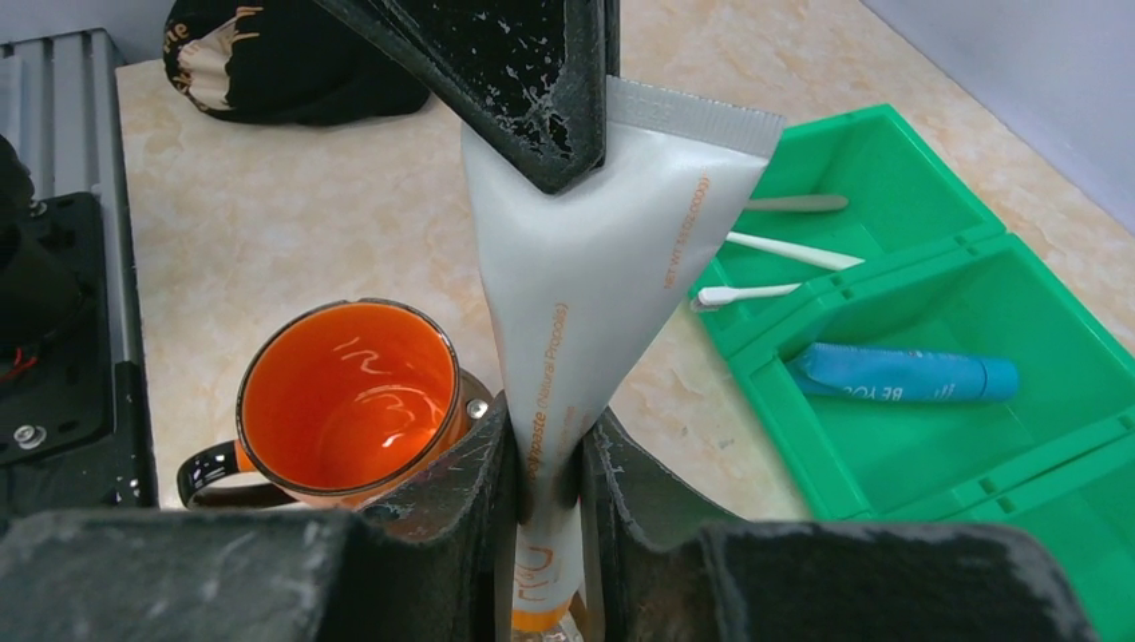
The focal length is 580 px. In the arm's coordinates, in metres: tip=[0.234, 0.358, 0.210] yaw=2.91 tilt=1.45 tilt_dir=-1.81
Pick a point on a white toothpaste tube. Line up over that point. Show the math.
White toothpaste tube: at (597, 253)
Spot straight below the gripper: (552, 404)
Gap right in the picture ≈ 0.004 m
Gap up in the picture ≈ -0.003 m
Picture right, in the arm's axes = (cos(yaw), sin(yaw)) = (cos(2.91), sin(2.91)) = (-0.973, 0.230)
Picture up, in the arm's axes = (-sin(yaw), cos(yaw)) = (-0.230, -0.973)
Move = gap right × picture right + gap up × picture up = 0.004 × (-0.973, 0.230) + (-0.003) × (-0.230, -0.973) = (-0.003, 0.004) m
Target = tip + move = (0.234, 0.358) + (-0.003, 0.004) = (0.231, 0.362) m
Length of the move = √((-0.003)² + 0.004²) = 0.005 m
Lined up before moving (within 0.02 m)? 0.005 < 0.02, so yes
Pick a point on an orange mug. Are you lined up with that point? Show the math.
Orange mug: at (360, 400)
Spot straight below the gripper: (552, 404)
Gap right in the picture ≈ -0.094 m
Gap up in the picture ≈ 0.067 m
Picture right, in the arm's axes = (cos(yaw), sin(yaw)) = (cos(2.91), sin(2.91)) = (-0.973, 0.230)
Picture up, in the arm's axes = (-sin(yaw), cos(yaw)) = (-0.230, -0.973)
Move = gap right × picture right + gap up × picture up = -0.094 × (-0.973, 0.230) + 0.067 × (-0.230, -0.973) = (0.076, -0.087) m
Target = tip + move = (0.234, 0.358) + (0.076, -0.087) = (0.310, 0.271) m
Length of the move = √(0.076² + (-0.087)²) = 0.116 m
Lined up (within 0.02 m)? 0.116 ≥ 0.02, so no
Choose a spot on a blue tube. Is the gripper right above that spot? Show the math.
Blue tube: at (837, 371)
Spot straight below the gripper: (552, 404)
Gap right in the picture ≈ 0.174 m
Gap up in the picture ≈ 0.099 m
Picture right, in the arm's axes = (cos(yaw), sin(yaw)) = (cos(2.91), sin(2.91)) = (-0.973, 0.230)
Picture up, in the arm's axes = (-sin(yaw), cos(yaw)) = (-0.230, -0.973)
Move = gap right × picture right + gap up × picture up = 0.174 × (-0.973, 0.230) + 0.099 × (-0.230, -0.973) = (-0.192, -0.056) m
Target = tip + move = (0.234, 0.358) + (-0.192, -0.056) = (0.042, 0.302) m
Length of the move = √((-0.192)² + (-0.056)²) = 0.200 m
Lined up (within 0.02 m)? 0.200 ≥ 0.02, so no
